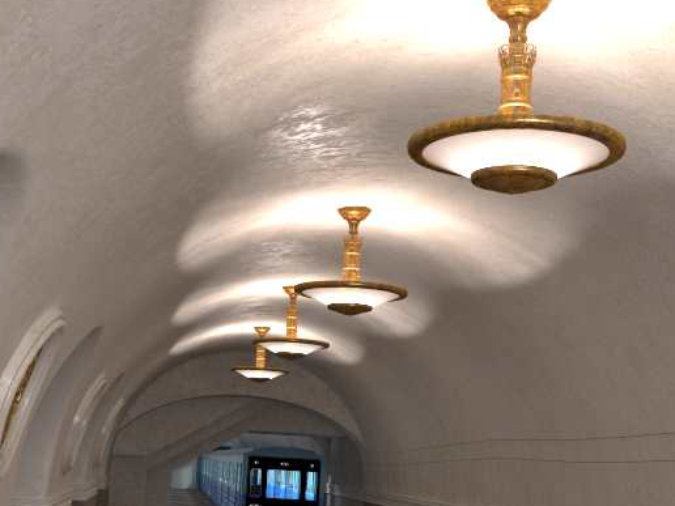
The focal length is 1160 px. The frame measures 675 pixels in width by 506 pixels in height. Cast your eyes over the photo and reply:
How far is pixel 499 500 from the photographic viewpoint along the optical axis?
15205 mm

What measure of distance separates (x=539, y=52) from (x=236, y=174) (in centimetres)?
253

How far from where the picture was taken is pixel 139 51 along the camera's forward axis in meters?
4.62

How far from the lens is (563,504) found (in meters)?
12.8

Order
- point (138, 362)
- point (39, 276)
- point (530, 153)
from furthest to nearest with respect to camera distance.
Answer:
point (138, 362), point (39, 276), point (530, 153)

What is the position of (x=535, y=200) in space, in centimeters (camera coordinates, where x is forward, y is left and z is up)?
(899, -149, 39)

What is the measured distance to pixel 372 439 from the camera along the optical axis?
23.5m

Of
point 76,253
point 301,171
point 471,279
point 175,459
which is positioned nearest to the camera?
point 76,253

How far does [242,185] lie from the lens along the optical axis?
861 cm

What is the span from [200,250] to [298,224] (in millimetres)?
982

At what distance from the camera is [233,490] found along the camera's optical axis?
3307cm

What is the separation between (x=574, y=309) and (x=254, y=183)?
3436 mm

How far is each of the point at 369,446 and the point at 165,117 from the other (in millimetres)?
18863

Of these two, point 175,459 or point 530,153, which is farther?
point 175,459

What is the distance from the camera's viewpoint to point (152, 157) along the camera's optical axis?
250 inches

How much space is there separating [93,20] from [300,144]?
4019 mm

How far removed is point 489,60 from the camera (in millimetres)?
6633

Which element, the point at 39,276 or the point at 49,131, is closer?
the point at 49,131

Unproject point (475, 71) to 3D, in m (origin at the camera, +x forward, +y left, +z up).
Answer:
(6.81, -0.78, 1.03)

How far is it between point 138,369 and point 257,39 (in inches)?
511

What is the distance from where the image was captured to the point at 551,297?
10.8 metres

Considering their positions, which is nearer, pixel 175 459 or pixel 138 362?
pixel 138 362

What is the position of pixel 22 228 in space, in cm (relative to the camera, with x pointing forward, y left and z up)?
(522, 143, 12)
